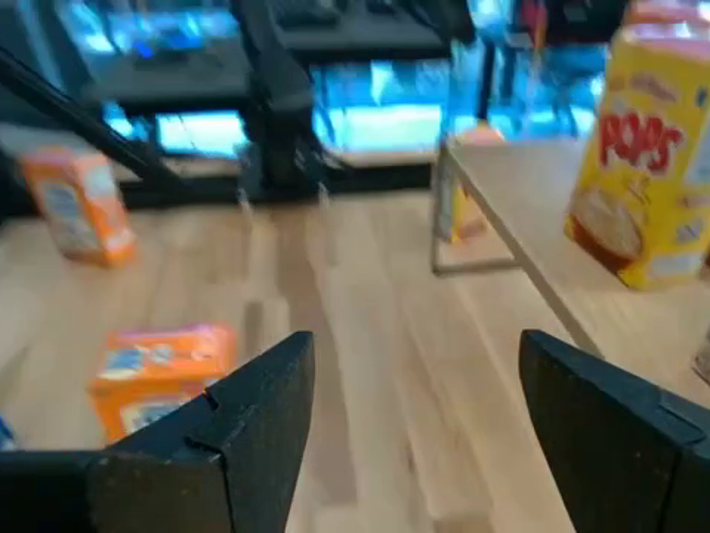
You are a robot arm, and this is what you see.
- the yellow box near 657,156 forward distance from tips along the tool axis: 0.151 m
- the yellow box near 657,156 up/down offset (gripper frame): up 0.023 m
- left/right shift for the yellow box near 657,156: right 0.130 m
